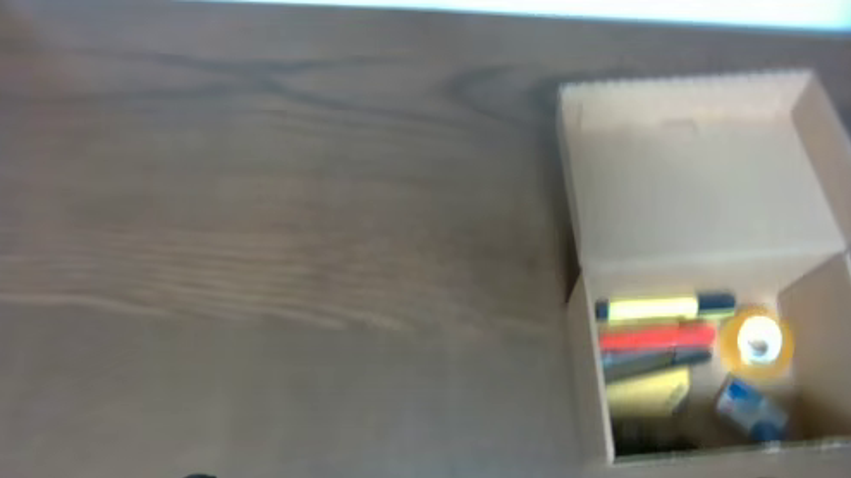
[request] Which one would leave more free room on a small plate if set down on it, the lid or the yellow tape roll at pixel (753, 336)?
[reply] the yellow tape roll
[request] If the lid and the yellow tape roll were moved into a crowded drawer, which would need the larger clear patch, the lid or the yellow tape roll?
[reply] the lid
[request] To protect a centred gripper from the yellow tape roll, on which side should a bumper pad go, right or left?
[reply] right
[request] To crop the yellow tape roll out of the photo while keeping the lid, which edge should you trim from: top or bottom?
[reply] bottom
[request] A horizontal line sweeps up the photo from the bottom edge. Which of the lid or the yellow tape roll does it touch first?
[reply] the yellow tape roll
